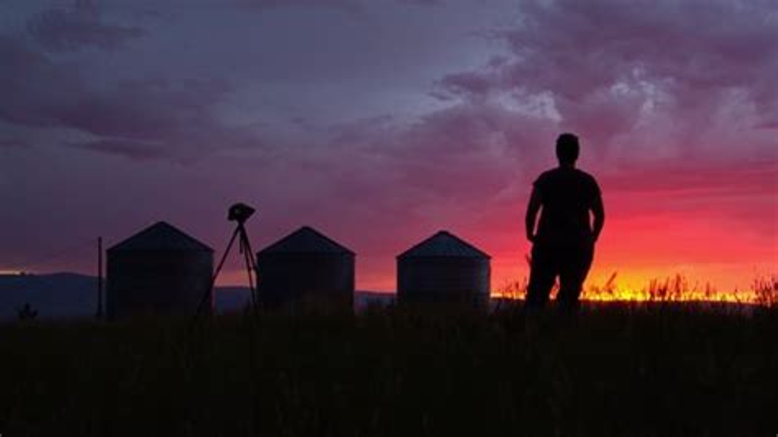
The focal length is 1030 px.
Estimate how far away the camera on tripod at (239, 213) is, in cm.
1244.5
